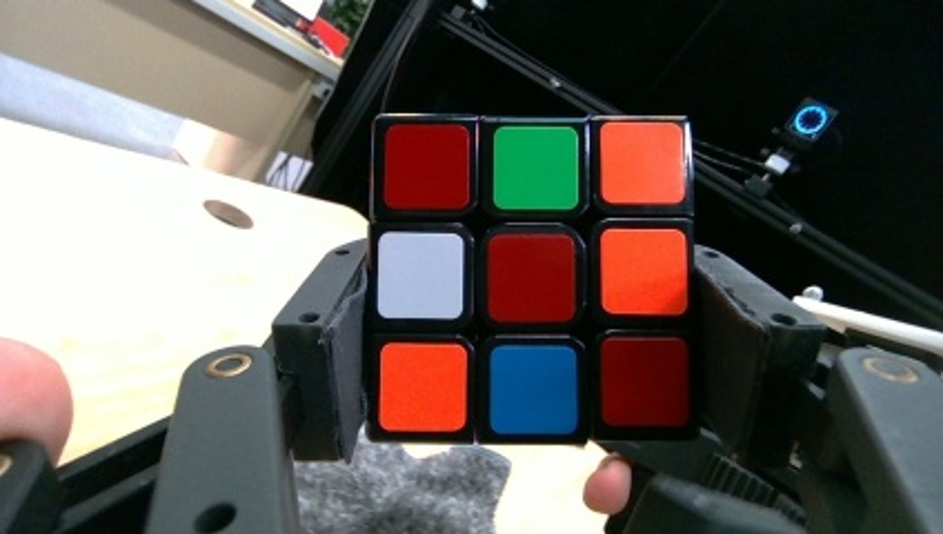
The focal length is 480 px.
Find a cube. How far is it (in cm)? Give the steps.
Position in the image: (534, 277)
Edges: (531, 119), (531, 441)
Apparent size = 441 - 119 = 322 px
Physical size ~ 6.0 cm
Depth = focal length * physical size / apparent size = 480 * 6.0 / 322 = 8.9 cm
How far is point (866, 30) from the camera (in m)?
1.032
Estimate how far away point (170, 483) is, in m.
0.049
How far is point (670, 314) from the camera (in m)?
0.089
